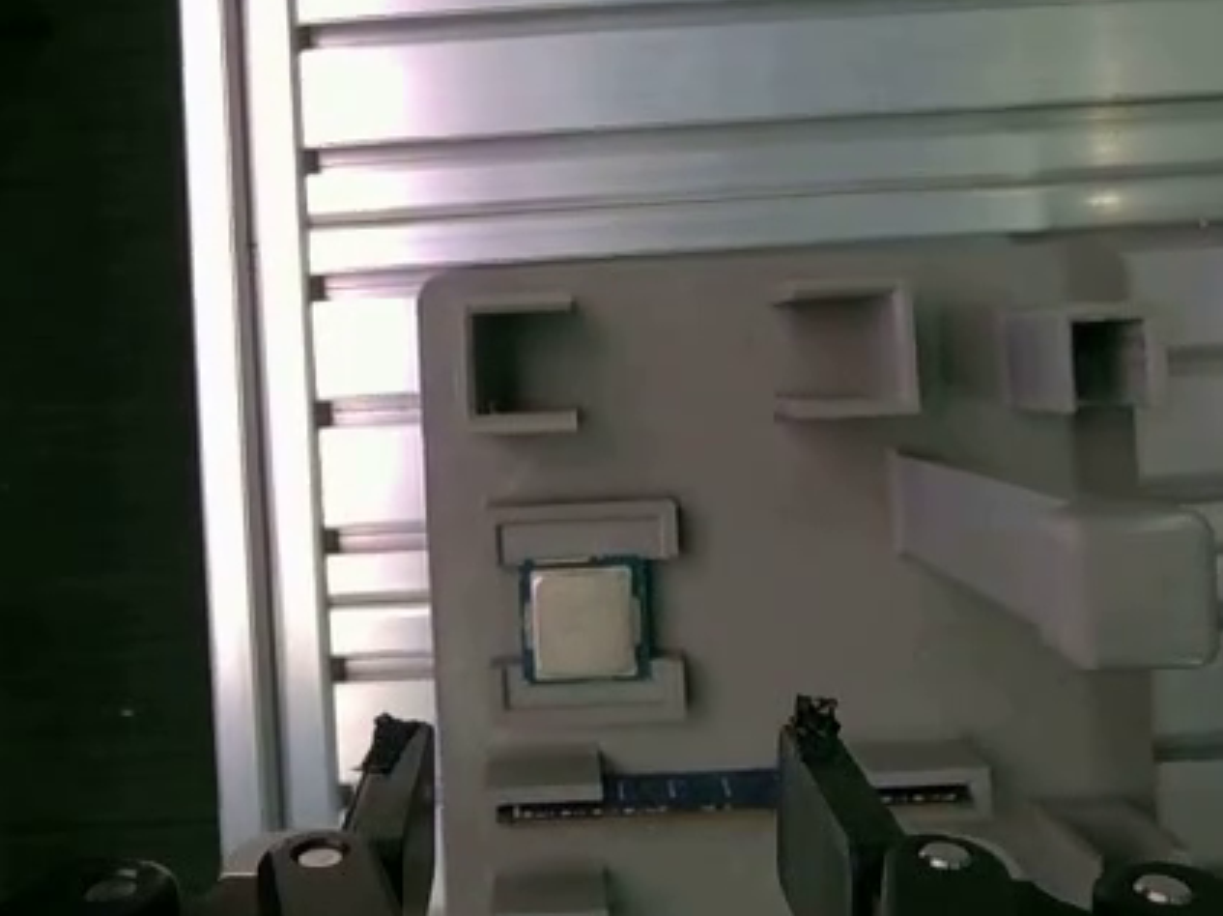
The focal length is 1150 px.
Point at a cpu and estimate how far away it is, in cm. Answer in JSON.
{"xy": [578, 618], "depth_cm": 33.7}
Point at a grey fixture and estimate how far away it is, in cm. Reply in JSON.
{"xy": [775, 531], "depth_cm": 35.1}
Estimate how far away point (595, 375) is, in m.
0.35
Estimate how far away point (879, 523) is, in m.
0.35
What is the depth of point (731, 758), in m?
0.35
